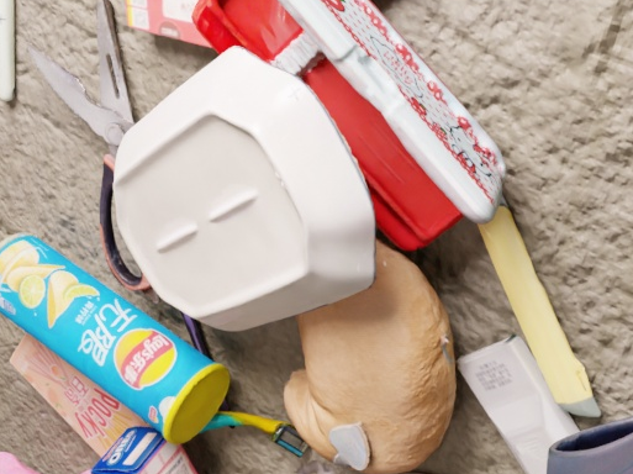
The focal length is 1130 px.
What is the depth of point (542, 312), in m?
0.700
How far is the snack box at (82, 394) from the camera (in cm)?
97.9
